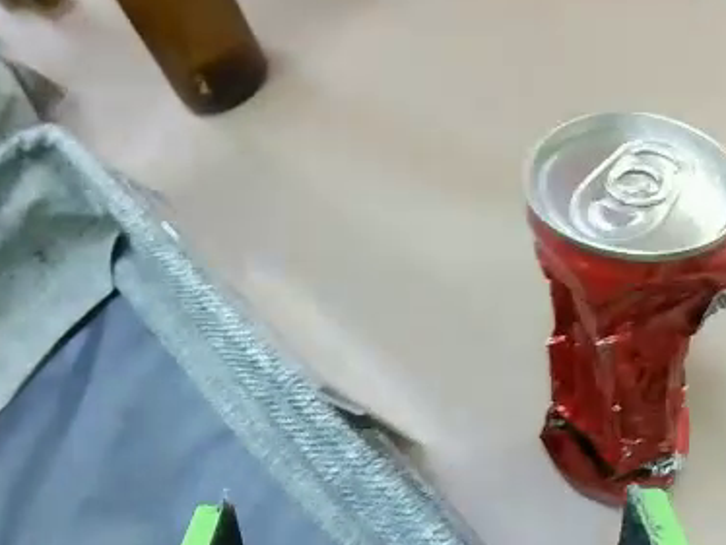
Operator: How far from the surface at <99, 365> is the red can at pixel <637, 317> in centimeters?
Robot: 23.9
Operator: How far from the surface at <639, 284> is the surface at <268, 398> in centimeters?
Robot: 10.9
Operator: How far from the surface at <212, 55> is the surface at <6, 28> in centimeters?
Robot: 31.0
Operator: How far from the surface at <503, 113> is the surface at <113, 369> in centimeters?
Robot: 21.6
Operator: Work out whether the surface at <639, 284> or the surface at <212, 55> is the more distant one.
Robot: surface at <212, 55>
